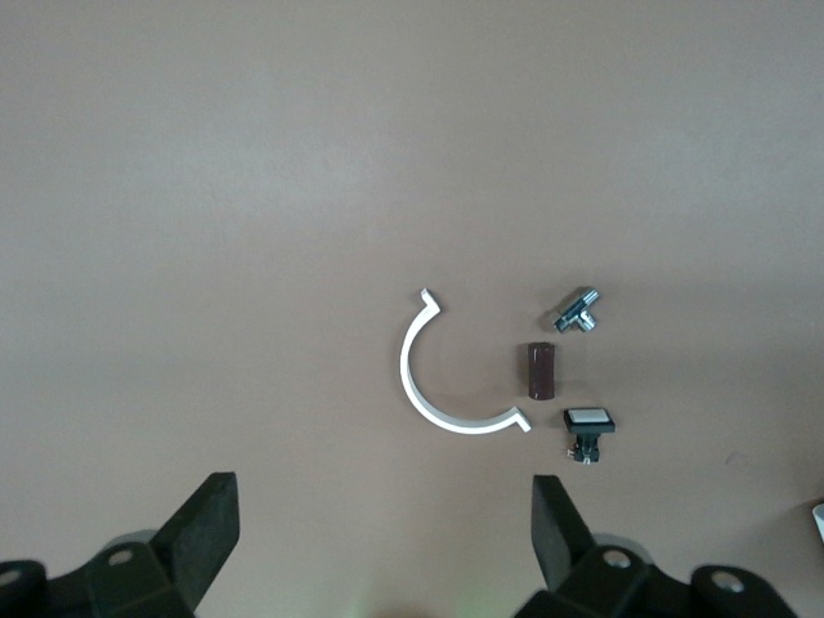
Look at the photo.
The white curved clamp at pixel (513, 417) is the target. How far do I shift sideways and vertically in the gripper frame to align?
0.121 meters right and 0.092 meters down
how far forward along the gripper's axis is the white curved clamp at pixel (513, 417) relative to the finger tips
0.401 meters
